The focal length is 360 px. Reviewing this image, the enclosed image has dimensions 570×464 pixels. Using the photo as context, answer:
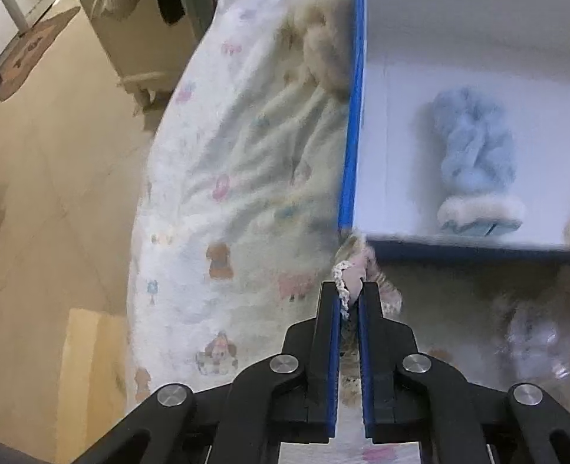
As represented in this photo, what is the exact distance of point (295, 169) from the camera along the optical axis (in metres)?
0.308

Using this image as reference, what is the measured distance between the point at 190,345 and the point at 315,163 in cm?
17.7

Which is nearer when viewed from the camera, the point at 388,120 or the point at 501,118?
the point at 501,118

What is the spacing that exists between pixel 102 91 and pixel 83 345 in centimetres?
99.3

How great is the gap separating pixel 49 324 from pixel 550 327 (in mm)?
1111

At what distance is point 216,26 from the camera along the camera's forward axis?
1.279ft

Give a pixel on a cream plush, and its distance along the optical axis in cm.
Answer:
(322,37), 29.7 cm

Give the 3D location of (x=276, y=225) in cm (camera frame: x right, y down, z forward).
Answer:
(-0.7, -0.5, 27.9)

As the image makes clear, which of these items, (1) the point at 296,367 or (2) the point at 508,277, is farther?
(2) the point at 508,277

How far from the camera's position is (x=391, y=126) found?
0.928 ft

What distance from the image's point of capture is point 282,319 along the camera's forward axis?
24.8 cm

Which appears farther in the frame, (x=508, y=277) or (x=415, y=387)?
(x=508, y=277)

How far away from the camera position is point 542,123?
0.828 feet

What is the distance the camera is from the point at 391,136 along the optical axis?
281 millimetres

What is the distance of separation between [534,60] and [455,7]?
0.337 feet

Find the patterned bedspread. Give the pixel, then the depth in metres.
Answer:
(234, 179), 0.309 metres

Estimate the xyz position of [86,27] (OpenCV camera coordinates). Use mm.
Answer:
(-1147, -1051, 1545)

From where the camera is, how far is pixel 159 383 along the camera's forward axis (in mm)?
230

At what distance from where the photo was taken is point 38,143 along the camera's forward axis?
3.864ft
